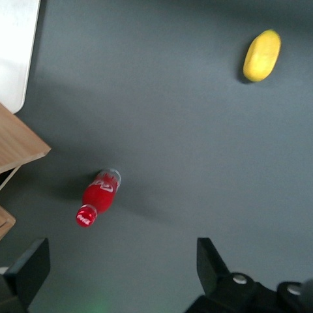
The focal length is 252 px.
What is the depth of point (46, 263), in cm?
14.2
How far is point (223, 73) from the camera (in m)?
0.489
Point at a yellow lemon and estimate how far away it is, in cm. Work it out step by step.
Pixel: (261, 55)
Opposite edges: (248, 50), (276, 61)
Apparent size = √((276 - 248)² + (61 - 50)²) = 30 px
Actual size ≈ 5.3 cm
Distance from the camera = focal length · actual size / apparent size = 252 · 5.3 / 30 = 44.5 cm
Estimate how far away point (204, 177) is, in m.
0.538
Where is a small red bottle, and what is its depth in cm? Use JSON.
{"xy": [97, 198], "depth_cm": 41.7}
